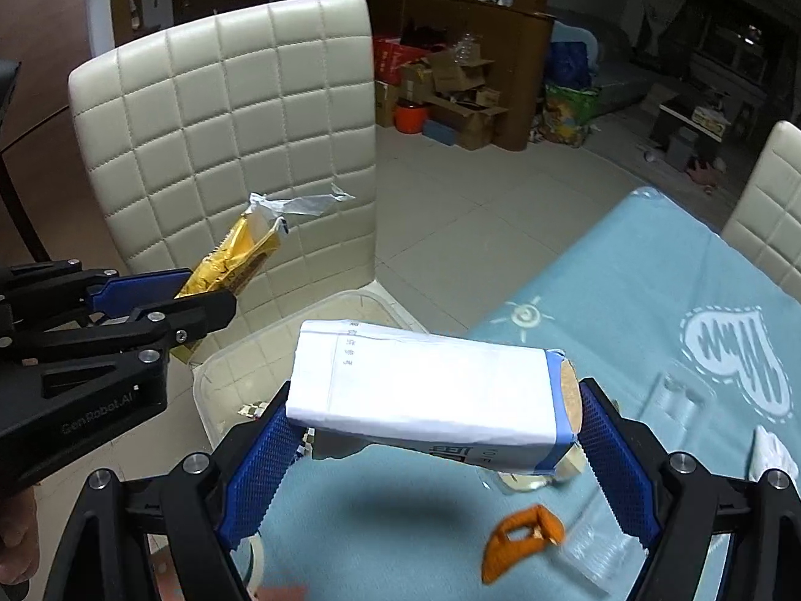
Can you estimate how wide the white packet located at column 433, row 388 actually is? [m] About 0.035 metres.
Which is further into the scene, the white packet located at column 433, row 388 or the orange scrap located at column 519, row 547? The orange scrap.
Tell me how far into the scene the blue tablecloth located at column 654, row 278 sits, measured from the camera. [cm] About 34.0 centimetres.
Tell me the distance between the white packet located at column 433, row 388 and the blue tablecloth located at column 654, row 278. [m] About 0.327 metres.
